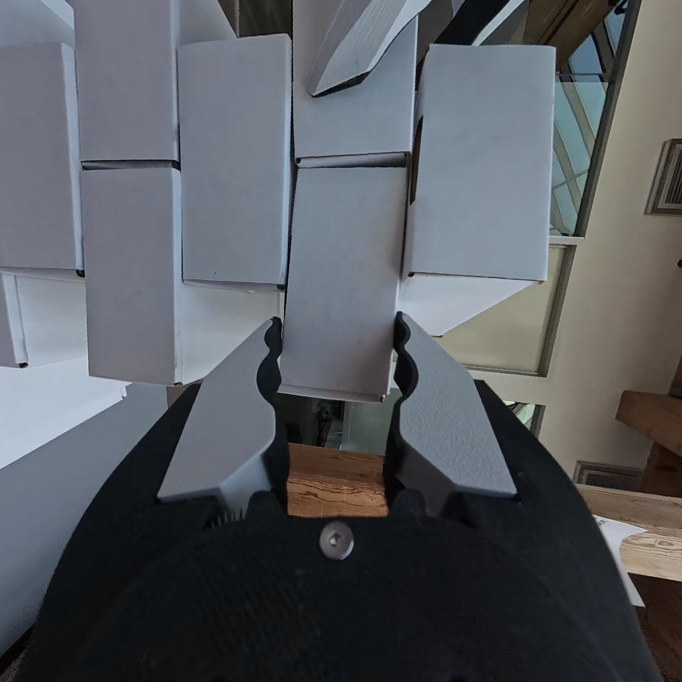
1. depth from camera for pixel (559, 254)
Give it in m. A rough figure will do.
2.0
2. distance from camera to pixel (608, 452)? Give it in m. A rough figure will do.
2.1
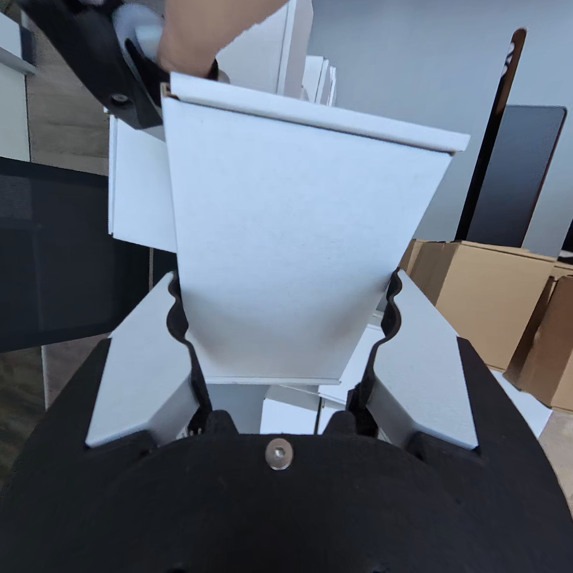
3. depth from camera for pixel (572, 112)
Give it in m. A rough figure will do.
0.4
4. distance from camera to pixel (52, 157)? Give it in m. A rough figure will do.
1.6
